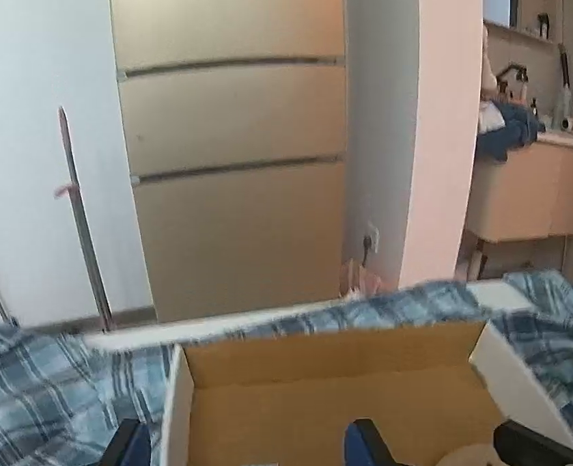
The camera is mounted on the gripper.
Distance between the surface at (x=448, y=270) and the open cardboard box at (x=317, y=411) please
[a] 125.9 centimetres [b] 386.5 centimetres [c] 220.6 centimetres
[a]
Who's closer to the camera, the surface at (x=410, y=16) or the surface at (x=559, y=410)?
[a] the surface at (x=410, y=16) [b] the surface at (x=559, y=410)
[b]
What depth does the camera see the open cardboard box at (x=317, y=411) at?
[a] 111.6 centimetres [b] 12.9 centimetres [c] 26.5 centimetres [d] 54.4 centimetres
[c]
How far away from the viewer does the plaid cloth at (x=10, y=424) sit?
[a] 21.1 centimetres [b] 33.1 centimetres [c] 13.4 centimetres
[a]
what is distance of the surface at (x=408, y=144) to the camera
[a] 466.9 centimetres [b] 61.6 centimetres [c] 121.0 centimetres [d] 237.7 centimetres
[c]
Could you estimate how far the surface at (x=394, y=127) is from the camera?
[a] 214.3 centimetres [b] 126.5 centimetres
[b]
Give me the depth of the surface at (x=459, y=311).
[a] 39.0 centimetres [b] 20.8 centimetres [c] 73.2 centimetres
[a]
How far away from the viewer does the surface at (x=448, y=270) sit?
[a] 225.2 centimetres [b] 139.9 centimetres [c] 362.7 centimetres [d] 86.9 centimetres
[b]
